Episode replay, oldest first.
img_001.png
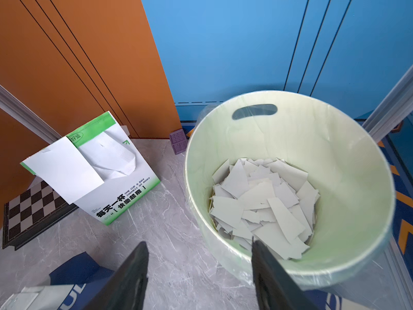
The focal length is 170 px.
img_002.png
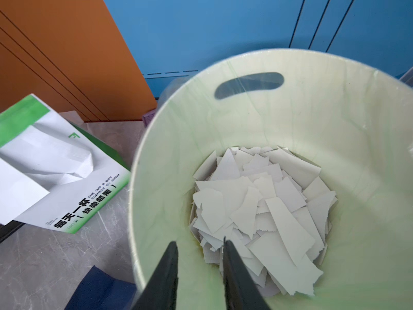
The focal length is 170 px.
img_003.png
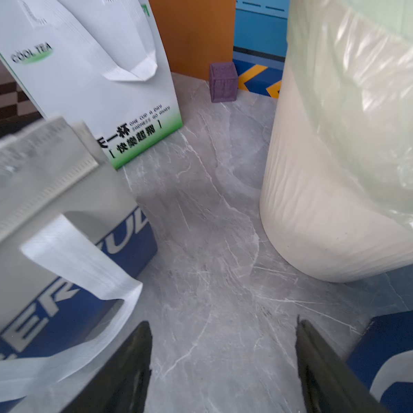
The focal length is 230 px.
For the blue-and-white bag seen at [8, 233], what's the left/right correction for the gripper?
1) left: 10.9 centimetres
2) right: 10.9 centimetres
1)
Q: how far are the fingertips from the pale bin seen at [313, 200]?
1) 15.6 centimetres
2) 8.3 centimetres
1)
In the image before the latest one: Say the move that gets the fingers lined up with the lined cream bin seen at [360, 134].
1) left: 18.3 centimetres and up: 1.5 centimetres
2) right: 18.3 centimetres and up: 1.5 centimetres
2)
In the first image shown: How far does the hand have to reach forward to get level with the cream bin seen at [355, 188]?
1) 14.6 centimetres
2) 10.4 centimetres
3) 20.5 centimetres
1)
